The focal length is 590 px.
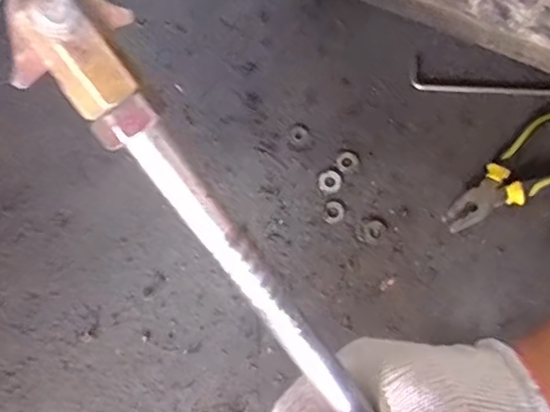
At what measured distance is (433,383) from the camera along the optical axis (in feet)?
0.821

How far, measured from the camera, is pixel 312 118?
65.3 centimetres

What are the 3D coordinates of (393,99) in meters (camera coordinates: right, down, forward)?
(0.132, -0.119, 0.658)

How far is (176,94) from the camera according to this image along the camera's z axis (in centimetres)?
66.1

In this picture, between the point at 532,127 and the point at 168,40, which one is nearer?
the point at 532,127

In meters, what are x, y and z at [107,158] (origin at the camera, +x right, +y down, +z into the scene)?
(-0.184, -0.052, 0.642)

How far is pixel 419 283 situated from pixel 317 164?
16.3 cm

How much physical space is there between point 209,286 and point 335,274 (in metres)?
0.129

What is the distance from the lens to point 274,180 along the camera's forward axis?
630 millimetres

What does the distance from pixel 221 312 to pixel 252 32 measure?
33.0cm

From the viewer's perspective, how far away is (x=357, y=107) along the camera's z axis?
656 mm

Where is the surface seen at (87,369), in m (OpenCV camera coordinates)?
(-0.186, 0.163, 0.585)

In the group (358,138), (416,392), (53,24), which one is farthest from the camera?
(358,138)

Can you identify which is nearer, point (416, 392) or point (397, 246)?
point (416, 392)

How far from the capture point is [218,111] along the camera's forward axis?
659mm

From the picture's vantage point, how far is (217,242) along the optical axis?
0.220m

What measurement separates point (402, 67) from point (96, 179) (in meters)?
0.363

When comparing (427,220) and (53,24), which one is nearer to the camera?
(53,24)

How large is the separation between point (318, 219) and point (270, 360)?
15.2 cm

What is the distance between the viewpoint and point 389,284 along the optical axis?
592 millimetres

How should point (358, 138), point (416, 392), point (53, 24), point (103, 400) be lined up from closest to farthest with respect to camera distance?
point (53, 24)
point (416, 392)
point (103, 400)
point (358, 138)

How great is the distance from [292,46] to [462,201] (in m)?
0.264

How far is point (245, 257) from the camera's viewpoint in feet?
0.739
